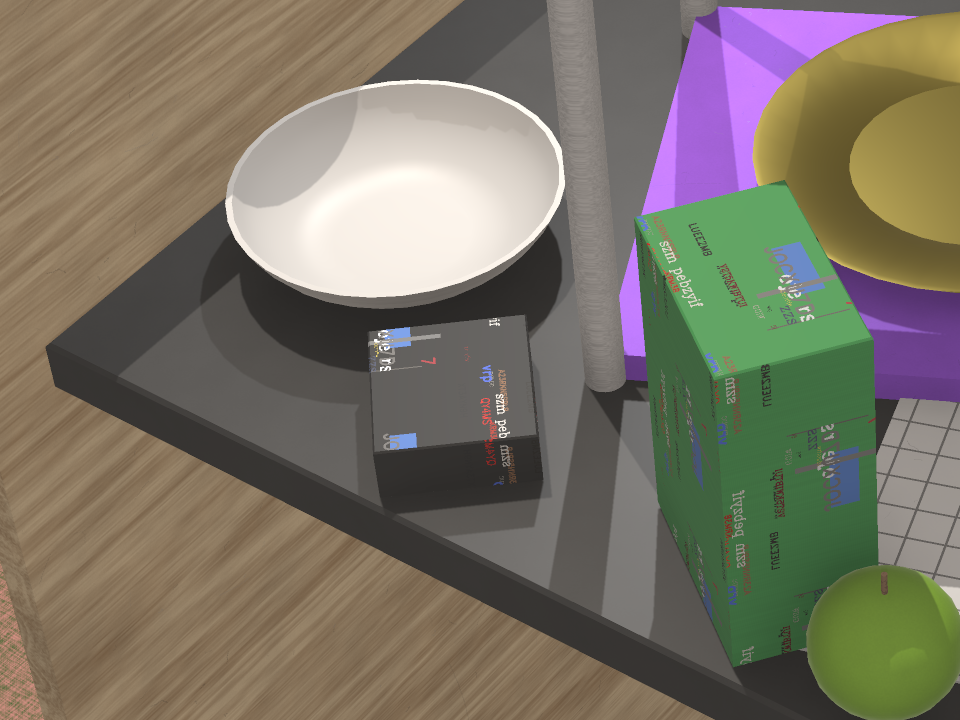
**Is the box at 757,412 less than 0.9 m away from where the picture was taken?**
No

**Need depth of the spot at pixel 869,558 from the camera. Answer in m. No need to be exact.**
1.3 m, roughly.

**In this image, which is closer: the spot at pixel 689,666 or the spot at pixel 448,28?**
The spot at pixel 689,666, by the look of it.

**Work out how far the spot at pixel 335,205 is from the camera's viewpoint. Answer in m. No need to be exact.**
Around 1.6 m.

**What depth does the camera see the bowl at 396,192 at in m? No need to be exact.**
Its depth is about 1.6 m.

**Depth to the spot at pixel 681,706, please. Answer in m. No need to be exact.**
The spot at pixel 681,706 sits about 2.3 m away.

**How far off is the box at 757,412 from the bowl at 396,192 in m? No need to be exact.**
Somewhere around 0.4 m.

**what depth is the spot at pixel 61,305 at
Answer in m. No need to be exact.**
1.6 m or so.

